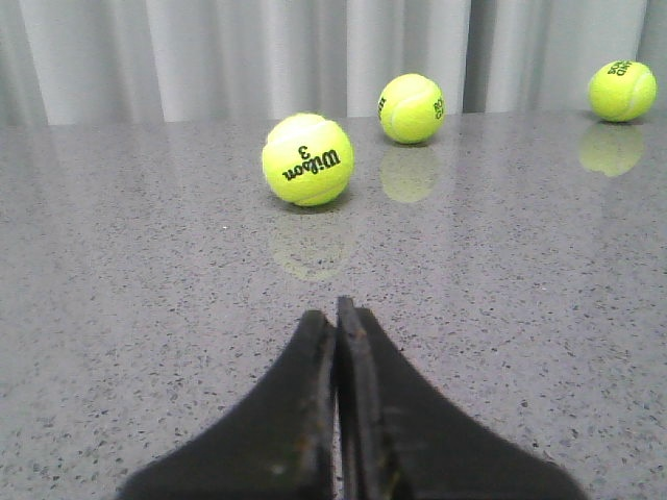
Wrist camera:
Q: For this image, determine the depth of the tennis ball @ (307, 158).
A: 34.8 cm
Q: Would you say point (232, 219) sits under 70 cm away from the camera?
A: yes
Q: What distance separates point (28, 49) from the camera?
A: 61.5 cm
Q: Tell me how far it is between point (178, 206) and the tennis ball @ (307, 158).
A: 11.8 cm
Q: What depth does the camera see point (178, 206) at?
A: 39.9 cm
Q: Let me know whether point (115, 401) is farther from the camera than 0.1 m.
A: yes
